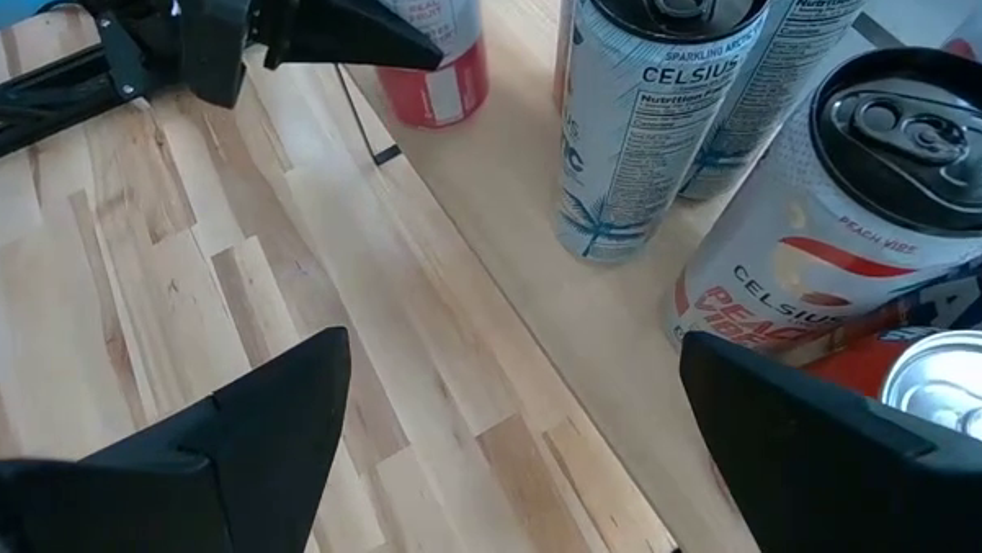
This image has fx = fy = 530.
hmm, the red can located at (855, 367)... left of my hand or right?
right
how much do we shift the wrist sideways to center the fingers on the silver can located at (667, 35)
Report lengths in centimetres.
4.1 cm right
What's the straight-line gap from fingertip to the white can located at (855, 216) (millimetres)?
86 mm
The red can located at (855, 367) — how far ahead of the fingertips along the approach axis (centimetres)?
3.4 cm
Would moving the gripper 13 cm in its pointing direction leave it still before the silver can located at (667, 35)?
no
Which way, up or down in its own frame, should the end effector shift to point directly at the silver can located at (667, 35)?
up
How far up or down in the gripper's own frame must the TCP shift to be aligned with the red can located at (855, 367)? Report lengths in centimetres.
2.6 cm down
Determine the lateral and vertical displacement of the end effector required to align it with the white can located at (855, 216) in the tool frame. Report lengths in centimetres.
7.9 cm right, 2.1 cm up
